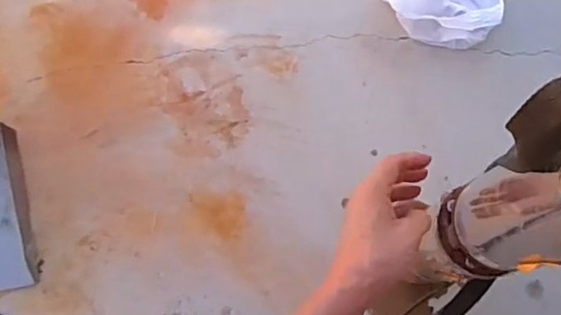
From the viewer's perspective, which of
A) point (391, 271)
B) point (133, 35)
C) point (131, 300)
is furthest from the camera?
point (133, 35)

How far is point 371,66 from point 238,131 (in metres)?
0.237

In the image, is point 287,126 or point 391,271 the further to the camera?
point 287,126

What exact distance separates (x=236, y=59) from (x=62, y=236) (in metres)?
0.374

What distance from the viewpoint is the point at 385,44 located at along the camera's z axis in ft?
3.026

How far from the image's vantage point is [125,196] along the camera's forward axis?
877mm

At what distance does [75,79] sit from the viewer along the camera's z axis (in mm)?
917

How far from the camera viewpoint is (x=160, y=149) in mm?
890

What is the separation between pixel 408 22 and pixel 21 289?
704mm

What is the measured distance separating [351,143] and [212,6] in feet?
1.041

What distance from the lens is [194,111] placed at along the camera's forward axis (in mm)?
902

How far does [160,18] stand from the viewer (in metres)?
0.939

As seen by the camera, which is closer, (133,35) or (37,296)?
(37,296)

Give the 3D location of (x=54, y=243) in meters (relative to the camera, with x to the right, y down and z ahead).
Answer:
(-0.330, 0.125, 0.854)

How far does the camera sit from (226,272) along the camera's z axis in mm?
848

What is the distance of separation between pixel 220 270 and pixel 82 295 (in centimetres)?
20.2

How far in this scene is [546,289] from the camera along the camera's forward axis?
0.825 metres

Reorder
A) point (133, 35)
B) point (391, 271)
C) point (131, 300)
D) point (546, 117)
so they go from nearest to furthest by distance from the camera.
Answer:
1. point (546, 117)
2. point (391, 271)
3. point (131, 300)
4. point (133, 35)

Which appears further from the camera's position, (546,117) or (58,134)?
(58,134)

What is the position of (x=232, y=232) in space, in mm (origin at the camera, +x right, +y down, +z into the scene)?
(-71, 112, 857)

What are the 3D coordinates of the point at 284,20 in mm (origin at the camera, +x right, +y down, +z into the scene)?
(7, -225, 935)

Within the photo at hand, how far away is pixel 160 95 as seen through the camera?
35.71 inches

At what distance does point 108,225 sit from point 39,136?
17.1 centimetres
